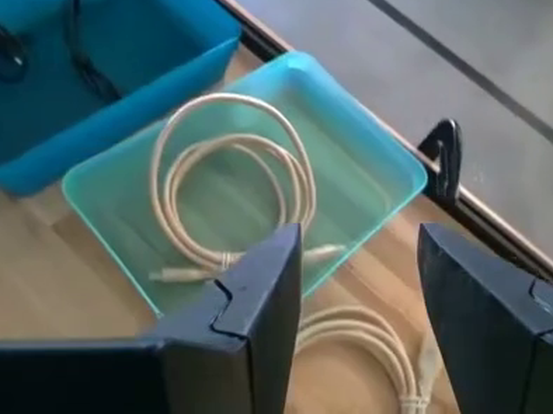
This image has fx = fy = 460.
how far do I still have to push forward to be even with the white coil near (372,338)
approximately 220 millimetres
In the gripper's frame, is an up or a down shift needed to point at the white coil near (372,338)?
down
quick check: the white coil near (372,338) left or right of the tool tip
right
